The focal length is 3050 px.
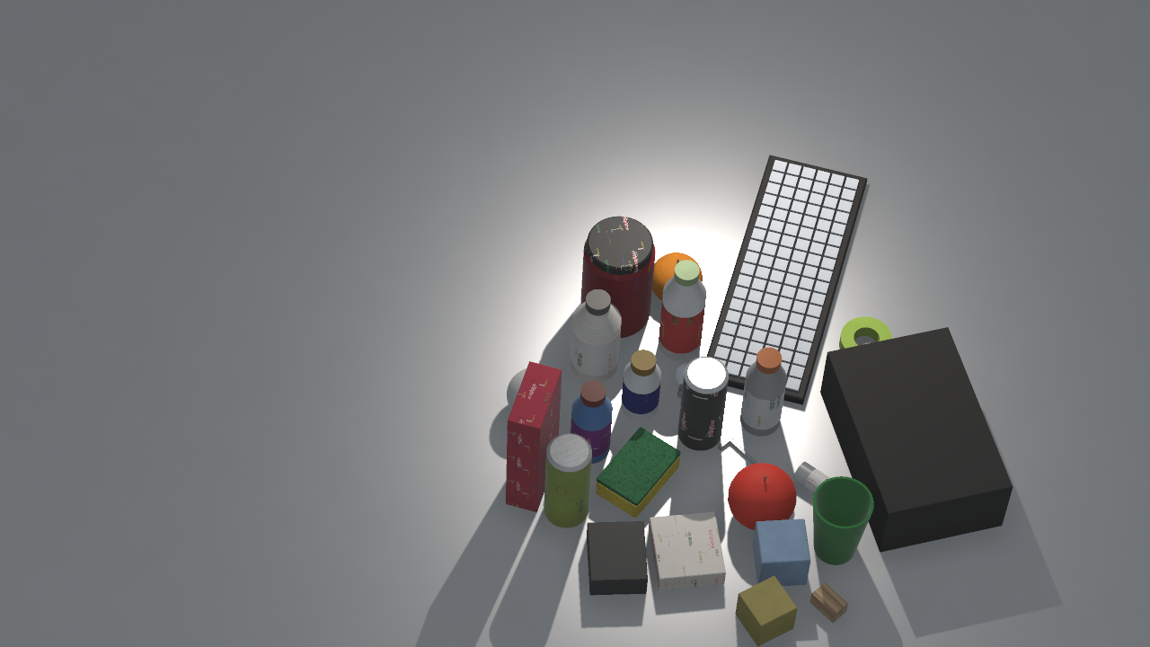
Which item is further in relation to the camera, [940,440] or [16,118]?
[16,118]

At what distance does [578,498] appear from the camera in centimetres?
356.9

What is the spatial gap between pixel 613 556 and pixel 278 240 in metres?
0.635

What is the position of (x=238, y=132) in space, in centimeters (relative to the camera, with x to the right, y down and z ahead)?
(-43.6, -24.8, 394.9)

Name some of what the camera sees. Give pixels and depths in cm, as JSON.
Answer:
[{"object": "box", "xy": [616, 558], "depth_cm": 356.2}, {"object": "keyboard", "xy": [787, 270], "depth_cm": 383.2}]

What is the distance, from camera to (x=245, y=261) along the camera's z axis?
383.3 centimetres

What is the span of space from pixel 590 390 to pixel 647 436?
0.113 metres

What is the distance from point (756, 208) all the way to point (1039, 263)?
0.366m

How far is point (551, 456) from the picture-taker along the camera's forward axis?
352.2 cm

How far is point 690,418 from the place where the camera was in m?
3.636

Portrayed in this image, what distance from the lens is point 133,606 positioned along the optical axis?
139.59 inches

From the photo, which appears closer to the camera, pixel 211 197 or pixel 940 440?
pixel 940 440

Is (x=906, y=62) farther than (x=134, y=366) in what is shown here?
Yes

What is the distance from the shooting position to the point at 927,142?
3.975 m

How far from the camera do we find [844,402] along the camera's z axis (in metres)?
3.642

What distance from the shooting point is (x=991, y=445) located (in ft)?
11.820

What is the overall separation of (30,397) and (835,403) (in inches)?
38.46

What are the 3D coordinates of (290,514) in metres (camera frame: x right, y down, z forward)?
(-0.338, 0.227, 3.623)
